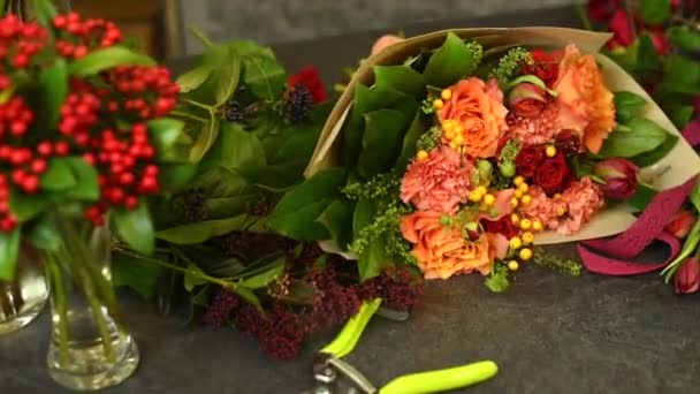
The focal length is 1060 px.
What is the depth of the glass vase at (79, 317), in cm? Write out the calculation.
Edges: (83, 225), (120, 382)
True span ≈ 11.6 cm
Span in pixels = √((120 - 83)² + (382 - 225)²) = 161 px
Depth = focal length · true span / span in pixels = 1060 · 11.6 / 161 = 76.4 cm
